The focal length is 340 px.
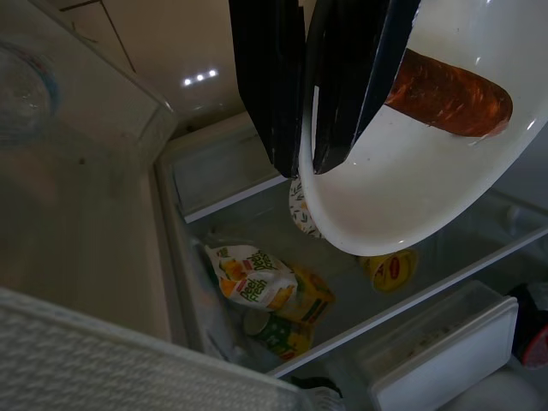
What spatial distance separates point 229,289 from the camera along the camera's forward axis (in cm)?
33.8

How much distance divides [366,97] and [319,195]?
0.132 feet

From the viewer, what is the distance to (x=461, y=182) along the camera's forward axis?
149 mm

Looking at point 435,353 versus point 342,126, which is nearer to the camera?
point 342,126

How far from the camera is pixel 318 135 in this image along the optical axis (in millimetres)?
84

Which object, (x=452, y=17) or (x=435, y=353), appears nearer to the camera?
(x=452, y=17)

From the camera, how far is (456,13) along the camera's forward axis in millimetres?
148

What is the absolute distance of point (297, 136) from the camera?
0.261ft

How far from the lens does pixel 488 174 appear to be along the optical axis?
145 mm

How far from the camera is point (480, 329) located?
28.2cm

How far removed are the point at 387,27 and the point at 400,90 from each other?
0.06m

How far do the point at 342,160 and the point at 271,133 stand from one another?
21 mm

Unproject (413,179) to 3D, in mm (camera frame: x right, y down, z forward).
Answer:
(64, -15, 156)

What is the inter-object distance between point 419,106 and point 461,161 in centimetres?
4.6

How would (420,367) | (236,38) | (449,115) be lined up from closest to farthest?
1. (236,38)
2. (449,115)
3. (420,367)

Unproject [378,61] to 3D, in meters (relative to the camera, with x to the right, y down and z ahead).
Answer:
(0.020, -0.029, 0.064)

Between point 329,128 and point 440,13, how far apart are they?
11.5cm

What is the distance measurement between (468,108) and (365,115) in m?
0.08

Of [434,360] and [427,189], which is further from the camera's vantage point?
[434,360]

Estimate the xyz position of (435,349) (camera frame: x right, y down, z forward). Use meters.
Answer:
(0.130, 0.112, 0.275)

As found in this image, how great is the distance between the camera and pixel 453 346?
277 millimetres

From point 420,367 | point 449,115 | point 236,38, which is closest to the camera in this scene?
point 236,38

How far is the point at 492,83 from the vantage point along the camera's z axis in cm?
13.5
